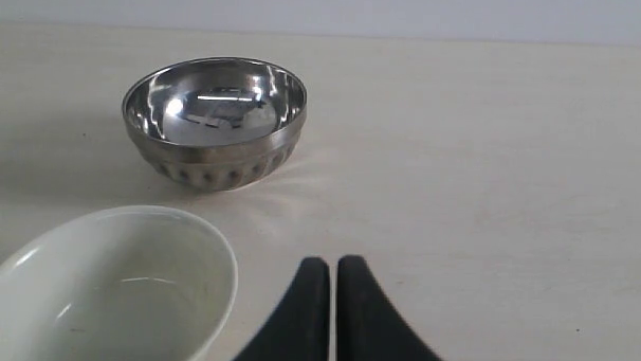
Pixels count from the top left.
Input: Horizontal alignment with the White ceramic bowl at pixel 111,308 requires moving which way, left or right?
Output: left
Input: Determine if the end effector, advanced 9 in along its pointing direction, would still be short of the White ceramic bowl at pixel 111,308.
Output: nope
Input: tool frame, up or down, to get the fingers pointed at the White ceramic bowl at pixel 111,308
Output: down
